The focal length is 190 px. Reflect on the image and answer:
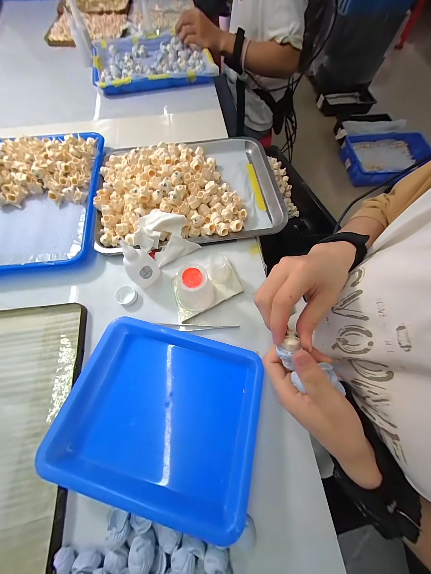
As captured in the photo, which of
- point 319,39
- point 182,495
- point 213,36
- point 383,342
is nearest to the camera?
point 383,342

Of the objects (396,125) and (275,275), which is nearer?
(275,275)

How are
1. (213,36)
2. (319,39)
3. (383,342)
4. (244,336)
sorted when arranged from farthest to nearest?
(319,39) > (213,36) > (244,336) > (383,342)

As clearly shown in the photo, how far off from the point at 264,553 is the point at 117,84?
89.9cm

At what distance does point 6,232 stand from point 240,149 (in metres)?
0.49

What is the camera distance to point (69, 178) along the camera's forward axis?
0.37 metres

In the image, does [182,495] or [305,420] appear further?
[182,495]

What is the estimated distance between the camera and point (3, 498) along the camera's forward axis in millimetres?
208

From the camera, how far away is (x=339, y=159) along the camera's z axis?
145.2 cm

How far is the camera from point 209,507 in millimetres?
187

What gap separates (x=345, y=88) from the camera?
1.71 meters

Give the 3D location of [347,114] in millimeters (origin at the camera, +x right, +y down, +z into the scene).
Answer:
(1097, -1436, 1591)

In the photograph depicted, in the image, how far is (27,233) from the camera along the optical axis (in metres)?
0.34

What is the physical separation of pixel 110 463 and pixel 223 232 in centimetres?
33.1

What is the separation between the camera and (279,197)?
1.194 ft

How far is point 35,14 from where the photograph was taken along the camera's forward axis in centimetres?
70.8

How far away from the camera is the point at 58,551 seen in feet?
0.64

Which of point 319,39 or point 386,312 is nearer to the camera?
point 386,312

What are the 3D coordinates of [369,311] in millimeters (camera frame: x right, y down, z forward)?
(147, 23, 182)

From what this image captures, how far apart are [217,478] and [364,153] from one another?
2045 mm

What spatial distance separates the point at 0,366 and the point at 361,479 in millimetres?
435

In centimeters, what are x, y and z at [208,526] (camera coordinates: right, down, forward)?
(-0.6, 22.0, 17.5)

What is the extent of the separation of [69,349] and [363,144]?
7.007ft
